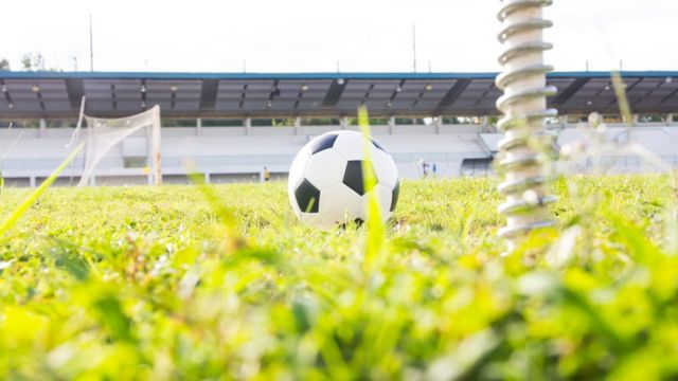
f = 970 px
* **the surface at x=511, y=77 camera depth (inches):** 43.8
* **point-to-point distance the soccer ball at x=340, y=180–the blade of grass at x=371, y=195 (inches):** 36.2
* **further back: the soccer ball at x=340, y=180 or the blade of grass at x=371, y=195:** soccer ball
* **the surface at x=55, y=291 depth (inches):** 45.1
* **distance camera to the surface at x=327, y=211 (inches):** 74.2
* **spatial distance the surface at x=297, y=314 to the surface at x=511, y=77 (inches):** 15.5
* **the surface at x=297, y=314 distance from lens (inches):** 36.0
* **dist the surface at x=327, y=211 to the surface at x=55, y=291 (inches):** 31.7
